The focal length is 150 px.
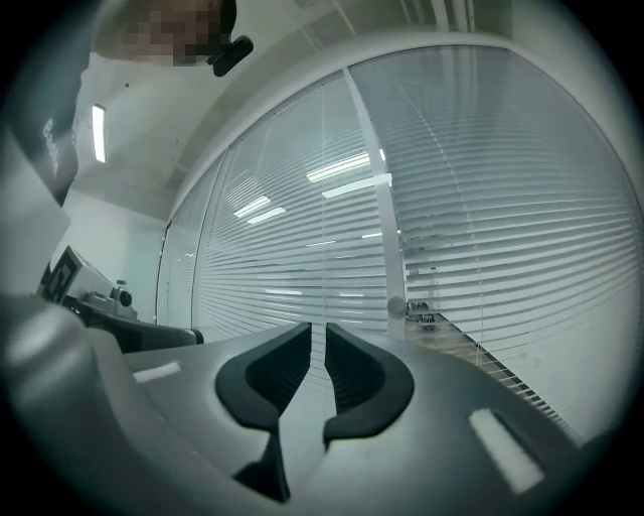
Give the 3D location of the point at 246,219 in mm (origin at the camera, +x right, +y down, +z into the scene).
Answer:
(-326, -151, 601)

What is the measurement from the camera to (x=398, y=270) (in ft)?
0.881

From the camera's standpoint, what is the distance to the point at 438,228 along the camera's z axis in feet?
0.830

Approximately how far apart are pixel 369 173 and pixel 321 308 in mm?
364

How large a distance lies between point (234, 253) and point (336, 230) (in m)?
0.467

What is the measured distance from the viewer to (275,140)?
2.047 ft

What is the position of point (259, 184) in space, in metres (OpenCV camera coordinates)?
(-0.276, -0.304, 0.602)

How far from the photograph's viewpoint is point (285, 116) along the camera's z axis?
0.646 metres

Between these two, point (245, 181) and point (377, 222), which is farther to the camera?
point (245, 181)

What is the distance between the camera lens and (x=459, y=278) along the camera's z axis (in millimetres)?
219

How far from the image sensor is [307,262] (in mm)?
412

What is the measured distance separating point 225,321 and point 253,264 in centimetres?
30.8

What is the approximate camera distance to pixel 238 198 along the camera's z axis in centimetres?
67.4

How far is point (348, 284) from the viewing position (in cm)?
34.3

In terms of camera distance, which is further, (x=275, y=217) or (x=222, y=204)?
(x=222, y=204)

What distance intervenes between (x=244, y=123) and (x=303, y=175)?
1152mm

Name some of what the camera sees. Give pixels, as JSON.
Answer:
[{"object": "lit ceiling light strip", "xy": [99, 132]}]
